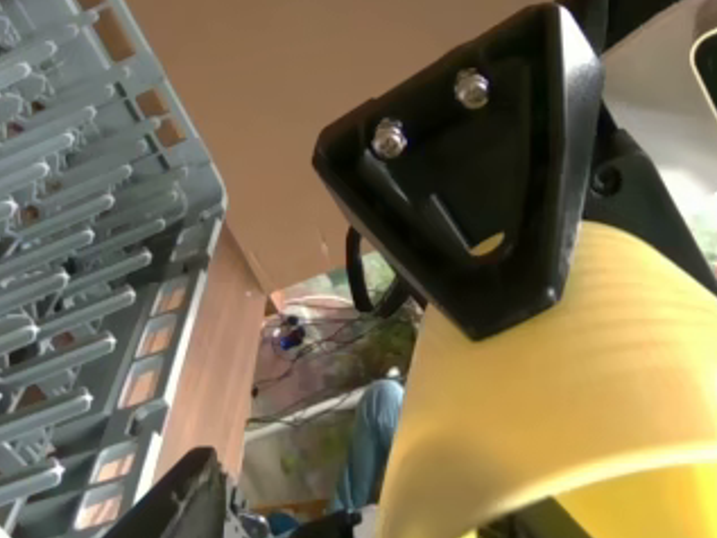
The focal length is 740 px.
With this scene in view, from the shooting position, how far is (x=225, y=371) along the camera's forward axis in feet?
2.759

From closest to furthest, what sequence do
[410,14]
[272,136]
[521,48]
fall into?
[521,48] < [410,14] < [272,136]

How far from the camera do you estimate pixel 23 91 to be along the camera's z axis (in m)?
0.595

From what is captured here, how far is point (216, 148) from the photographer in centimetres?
96.7

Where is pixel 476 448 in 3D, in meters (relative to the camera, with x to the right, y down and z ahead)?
(0.014, 0.022, 0.092)

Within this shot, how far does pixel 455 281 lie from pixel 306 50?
2.760ft

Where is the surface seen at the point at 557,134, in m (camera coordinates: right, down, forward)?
(0.035, -0.024, 0.128)

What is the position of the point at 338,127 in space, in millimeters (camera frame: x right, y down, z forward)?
(-5, -32, 162)

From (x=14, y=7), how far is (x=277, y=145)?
41.0cm

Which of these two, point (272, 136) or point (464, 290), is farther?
point (272, 136)

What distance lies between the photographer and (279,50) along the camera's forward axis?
35.67 inches

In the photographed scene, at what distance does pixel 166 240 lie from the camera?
0.671 metres

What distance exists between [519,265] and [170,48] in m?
0.869

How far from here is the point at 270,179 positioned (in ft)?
3.289

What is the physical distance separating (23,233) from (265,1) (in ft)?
1.597

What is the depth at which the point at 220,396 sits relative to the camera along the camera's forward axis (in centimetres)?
80.1

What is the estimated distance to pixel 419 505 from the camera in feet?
0.305

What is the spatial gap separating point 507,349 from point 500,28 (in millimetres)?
78

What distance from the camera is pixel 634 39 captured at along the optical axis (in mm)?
185

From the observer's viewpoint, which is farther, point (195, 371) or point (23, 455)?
point (195, 371)

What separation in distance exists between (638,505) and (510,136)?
2.91 inches

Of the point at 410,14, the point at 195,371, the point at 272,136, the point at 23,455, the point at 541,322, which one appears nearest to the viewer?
the point at 541,322
